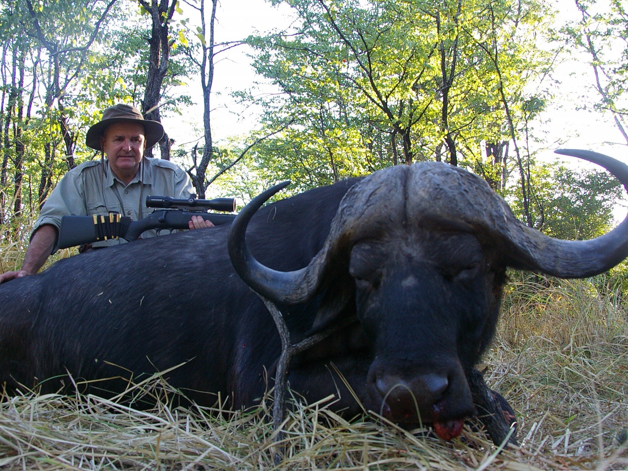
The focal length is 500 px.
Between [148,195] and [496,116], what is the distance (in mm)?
9506

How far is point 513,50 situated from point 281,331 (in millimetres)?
12267

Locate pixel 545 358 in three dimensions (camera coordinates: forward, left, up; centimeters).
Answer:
(492, -222, -119)

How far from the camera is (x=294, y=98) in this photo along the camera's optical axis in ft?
52.0

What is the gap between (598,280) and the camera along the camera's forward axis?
25.8 ft

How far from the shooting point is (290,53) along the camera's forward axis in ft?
50.4

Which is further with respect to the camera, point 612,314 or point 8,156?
point 8,156

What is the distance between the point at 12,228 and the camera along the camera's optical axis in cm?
626

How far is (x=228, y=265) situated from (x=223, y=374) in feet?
2.32

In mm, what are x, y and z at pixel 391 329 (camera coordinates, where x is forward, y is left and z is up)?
(2106, -323, -391)

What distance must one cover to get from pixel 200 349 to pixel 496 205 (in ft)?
6.41

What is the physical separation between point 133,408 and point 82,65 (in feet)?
34.6

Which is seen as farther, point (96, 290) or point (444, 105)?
point (444, 105)

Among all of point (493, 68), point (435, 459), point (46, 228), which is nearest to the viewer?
point (435, 459)

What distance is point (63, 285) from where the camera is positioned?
355 centimetres

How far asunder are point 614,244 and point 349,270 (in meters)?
1.25

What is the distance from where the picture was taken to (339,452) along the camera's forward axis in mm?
1992

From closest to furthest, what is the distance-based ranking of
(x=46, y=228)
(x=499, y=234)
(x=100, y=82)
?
(x=499, y=234) < (x=46, y=228) < (x=100, y=82)

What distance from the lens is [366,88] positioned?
11.7m

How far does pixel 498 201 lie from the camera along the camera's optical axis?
2482mm

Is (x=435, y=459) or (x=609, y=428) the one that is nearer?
(x=435, y=459)

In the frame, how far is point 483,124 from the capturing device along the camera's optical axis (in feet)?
40.3

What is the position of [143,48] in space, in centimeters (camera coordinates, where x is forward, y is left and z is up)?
(1666, 572, 626)
